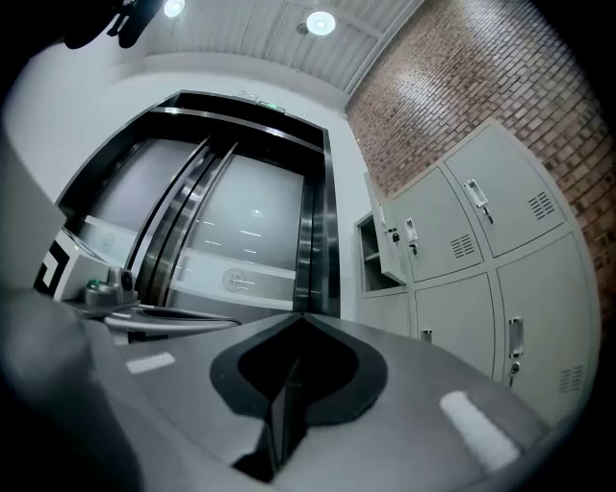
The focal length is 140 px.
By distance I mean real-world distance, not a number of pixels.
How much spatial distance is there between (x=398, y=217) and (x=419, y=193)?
0.467 ft

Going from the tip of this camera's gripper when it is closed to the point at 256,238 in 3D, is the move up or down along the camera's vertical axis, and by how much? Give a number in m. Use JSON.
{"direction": "up", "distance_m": 0.086}

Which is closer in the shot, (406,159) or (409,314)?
(409,314)

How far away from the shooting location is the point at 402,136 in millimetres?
1078

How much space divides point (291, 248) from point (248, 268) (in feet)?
1.005

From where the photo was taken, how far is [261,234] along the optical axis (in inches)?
36.28

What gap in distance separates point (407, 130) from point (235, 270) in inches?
73.78

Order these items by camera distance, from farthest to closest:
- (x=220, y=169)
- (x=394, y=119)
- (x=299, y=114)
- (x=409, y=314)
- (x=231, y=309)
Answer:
(x=299, y=114) > (x=394, y=119) > (x=220, y=169) > (x=231, y=309) > (x=409, y=314)

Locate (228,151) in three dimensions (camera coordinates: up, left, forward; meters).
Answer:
(0.742, 0.634, 0.963)

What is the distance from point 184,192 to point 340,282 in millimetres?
1140

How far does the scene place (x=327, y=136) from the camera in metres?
1.422

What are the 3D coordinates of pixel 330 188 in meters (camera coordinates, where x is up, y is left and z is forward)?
(0.408, -0.167, 1.029)

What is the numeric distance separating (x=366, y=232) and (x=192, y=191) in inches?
47.06

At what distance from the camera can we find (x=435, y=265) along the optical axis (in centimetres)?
41.5

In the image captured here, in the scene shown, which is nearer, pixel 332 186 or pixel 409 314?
pixel 409 314

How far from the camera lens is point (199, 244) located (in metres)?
0.738

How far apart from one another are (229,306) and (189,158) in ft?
3.426

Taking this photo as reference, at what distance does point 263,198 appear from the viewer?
3.401 feet

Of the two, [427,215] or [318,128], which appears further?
[318,128]

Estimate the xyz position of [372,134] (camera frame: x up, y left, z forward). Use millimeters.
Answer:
(1424, -840, 1525)

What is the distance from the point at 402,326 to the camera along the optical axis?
46.5 cm

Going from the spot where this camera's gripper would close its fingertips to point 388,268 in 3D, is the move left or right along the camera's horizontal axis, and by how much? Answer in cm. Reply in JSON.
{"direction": "right", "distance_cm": 23.1}

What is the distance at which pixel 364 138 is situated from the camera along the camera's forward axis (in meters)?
1.697

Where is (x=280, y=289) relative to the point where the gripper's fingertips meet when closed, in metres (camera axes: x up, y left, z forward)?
(-0.221, 0.156, 0.731)

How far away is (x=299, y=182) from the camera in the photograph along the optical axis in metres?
1.260

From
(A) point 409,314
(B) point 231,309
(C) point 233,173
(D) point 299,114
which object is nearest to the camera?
(A) point 409,314

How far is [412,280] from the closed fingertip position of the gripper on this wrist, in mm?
570
